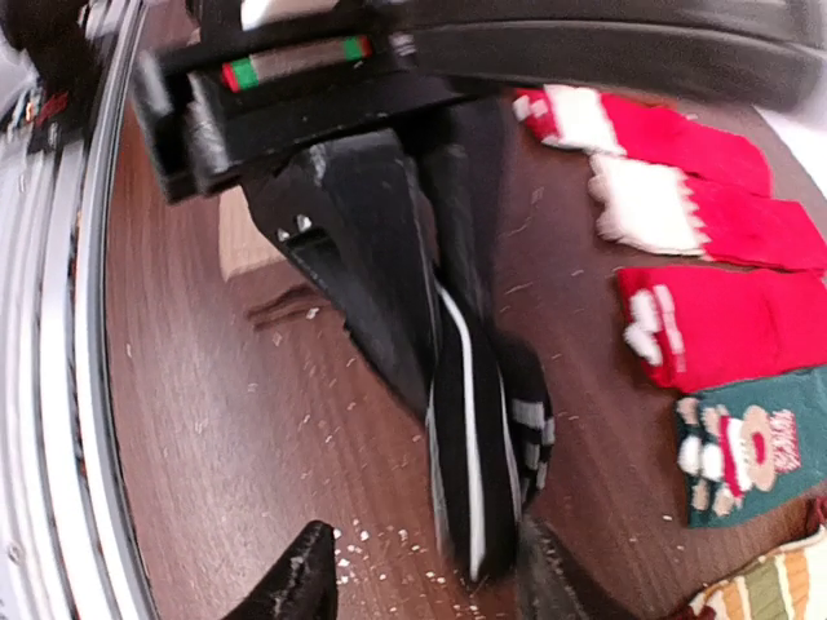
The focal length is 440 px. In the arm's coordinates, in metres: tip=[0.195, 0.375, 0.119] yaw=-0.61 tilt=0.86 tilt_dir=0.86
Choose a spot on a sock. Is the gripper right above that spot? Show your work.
Sock: pixel (707, 328)
Going straight down, the gripper lands at: (400, 523)
Offset right in the picture ≈ 0.197 m
Offset up in the picture ≈ 0.099 m
Picture right, in the arm's axes = (cos(yaw), sin(yaw)) = (cos(-0.61), sin(-0.61)) = (0.820, -0.573)
Picture up, in the arm's axes = (-sin(yaw), cos(yaw)) = (0.573, 0.820)
Move = offset right * picture right + offset up * picture up = 0.197 * (0.820, -0.573) + 0.099 * (0.573, 0.820) = (0.218, -0.032) m
New position = tip + move = (0.195, 0.375) + (0.218, -0.032) = (0.413, 0.343) m
Distance to move = sqrt(0.218^2 + (-0.032)^2) = 0.220 m
Lined up (within 0.02 m)? 0.220 >= 0.02, so no
